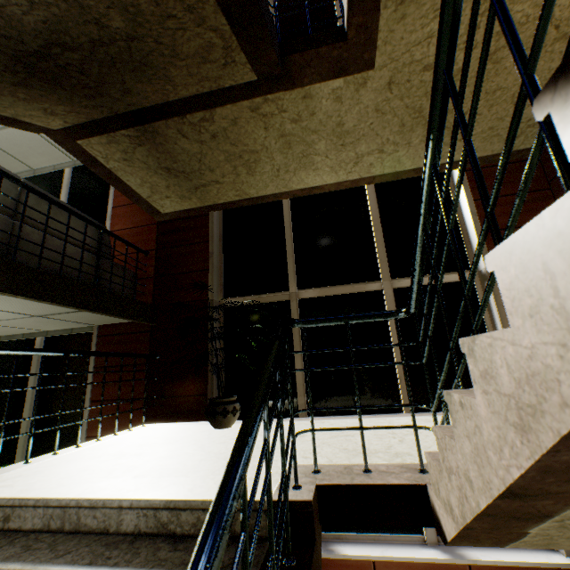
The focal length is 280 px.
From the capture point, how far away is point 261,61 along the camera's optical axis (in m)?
2.36

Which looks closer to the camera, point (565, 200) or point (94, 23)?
point (565, 200)

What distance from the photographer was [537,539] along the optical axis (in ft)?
3.75

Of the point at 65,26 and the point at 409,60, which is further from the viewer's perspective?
the point at 409,60

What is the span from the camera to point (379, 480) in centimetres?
162

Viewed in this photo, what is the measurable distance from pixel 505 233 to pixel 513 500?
0.74m

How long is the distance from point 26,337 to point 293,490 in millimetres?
5709

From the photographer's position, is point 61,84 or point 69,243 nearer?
point 61,84

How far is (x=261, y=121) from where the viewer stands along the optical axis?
319cm

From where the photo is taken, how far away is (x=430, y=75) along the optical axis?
2.80m

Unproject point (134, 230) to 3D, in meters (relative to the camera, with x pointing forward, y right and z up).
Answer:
(5.14, -2.72, 0.99)

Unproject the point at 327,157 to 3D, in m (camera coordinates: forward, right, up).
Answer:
(3.81, 0.57, 1.71)

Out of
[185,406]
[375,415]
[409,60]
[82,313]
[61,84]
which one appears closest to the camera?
[61,84]

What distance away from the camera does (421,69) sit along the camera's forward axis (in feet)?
9.00

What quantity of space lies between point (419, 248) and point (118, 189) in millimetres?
4291

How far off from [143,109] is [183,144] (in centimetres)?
56

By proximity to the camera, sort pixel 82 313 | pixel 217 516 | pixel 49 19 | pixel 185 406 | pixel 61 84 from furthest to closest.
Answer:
pixel 185 406 > pixel 82 313 > pixel 61 84 > pixel 49 19 > pixel 217 516

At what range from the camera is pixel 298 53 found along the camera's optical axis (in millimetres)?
2525

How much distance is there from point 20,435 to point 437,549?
4390mm

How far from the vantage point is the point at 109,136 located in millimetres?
3246

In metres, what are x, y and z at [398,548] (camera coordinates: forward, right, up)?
(3.26, 1.30, -3.01)

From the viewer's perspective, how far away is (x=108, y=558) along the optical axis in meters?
1.38

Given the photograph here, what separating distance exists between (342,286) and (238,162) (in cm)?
228
